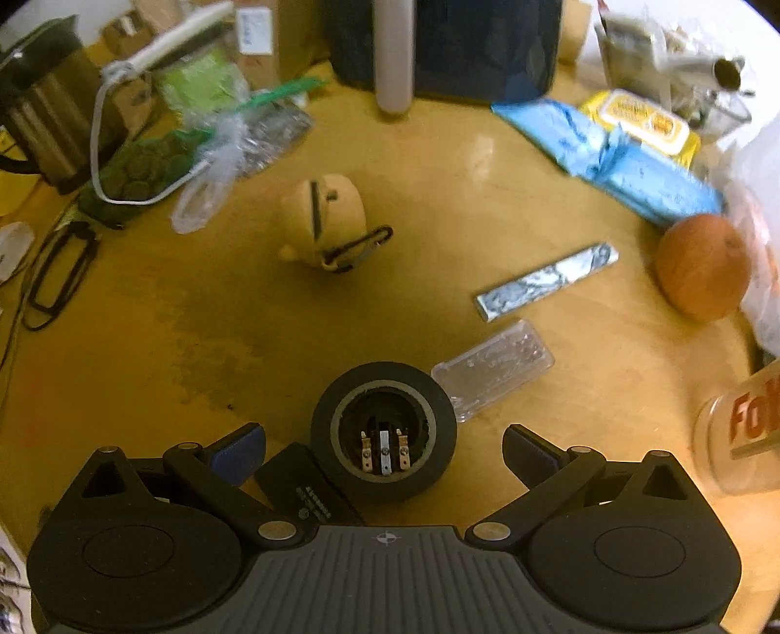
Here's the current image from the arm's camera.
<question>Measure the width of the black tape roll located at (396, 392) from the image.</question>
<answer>7 centimetres.</answer>
